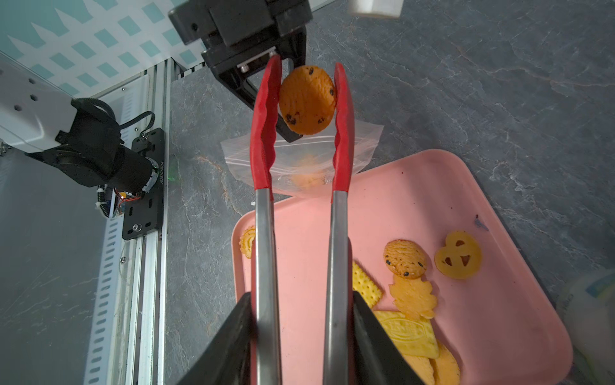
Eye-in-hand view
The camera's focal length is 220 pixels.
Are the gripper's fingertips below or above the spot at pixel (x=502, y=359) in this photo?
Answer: Above.
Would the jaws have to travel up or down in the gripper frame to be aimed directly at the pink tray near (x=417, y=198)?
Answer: Down.
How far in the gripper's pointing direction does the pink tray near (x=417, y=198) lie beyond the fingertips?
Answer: 16.8 cm.
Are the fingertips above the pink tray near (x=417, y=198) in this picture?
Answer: No.
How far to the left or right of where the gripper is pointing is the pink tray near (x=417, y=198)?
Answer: Right 13.8 cm.
